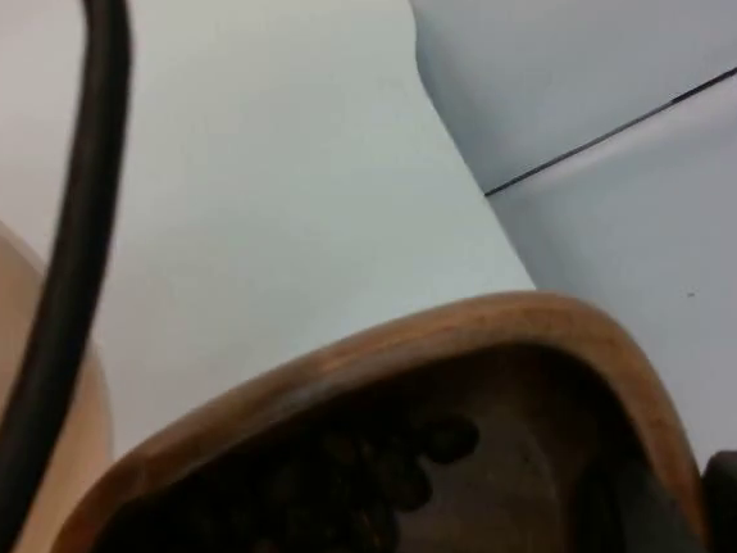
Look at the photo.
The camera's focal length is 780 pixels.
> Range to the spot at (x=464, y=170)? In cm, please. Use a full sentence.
The distance between the lens and the spot at (x=464, y=170) is 52.1 centimetres.
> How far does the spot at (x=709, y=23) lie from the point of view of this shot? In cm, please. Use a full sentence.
From where the picture was taken, the spot at (x=709, y=23) is about 41.2 centimetres away.
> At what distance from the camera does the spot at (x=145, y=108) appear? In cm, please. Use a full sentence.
The spot at (x=145, y=108) lies at roughly 39.2 centimetres from the camera.
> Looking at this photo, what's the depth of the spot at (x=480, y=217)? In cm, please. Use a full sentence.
From the lens, the spot at (x=480, y=217) is about 51.7 centimetres away.
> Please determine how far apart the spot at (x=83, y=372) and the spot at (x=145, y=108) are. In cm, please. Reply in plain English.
Straight-line distance, the spot at (x=83, y=372) to the spot at (x=145, y=108): 13.6 centimetres.
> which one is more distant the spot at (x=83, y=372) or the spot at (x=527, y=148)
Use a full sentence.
Comparing the spot at (x=527, y=148) and the spot at (x=83, y=372), the more distant object is the spot at (x=527, y=148).
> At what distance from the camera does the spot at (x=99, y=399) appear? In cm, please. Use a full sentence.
In camera coordinates, the spot at (x=99, y=399) has a depth of 33.8 centimetres.
